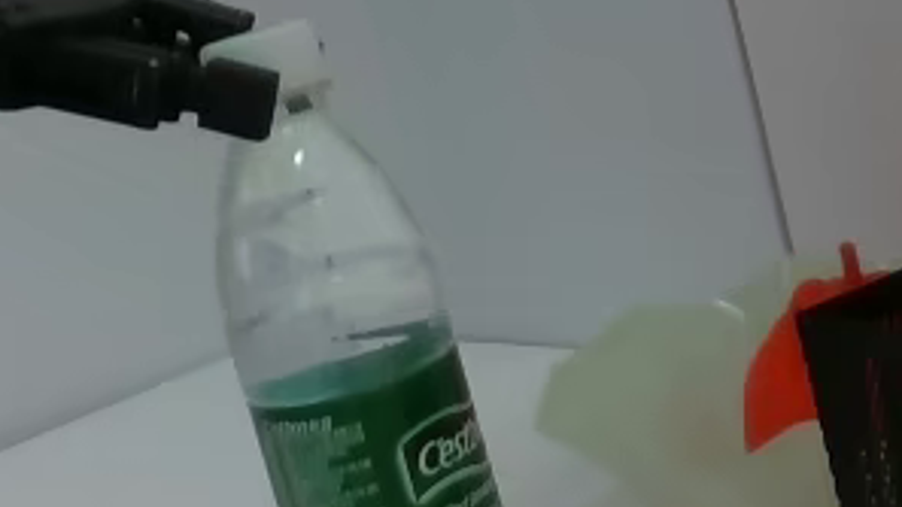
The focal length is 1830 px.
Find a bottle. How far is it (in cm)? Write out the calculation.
Location: (338, 326)
Edge pixels: (244, 386), (449, 326)
Apparent size = √((449 - 244)² + (386 - 326)²) = 214 px
Actual size ≈ 5.6 cm
Distance from the camera = focal length × actual size / apparent size = 1830 × 5.6 / 214 = 47.9 cm
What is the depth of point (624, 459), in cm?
60.4
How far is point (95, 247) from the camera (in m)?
1.026
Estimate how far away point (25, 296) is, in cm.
100.2
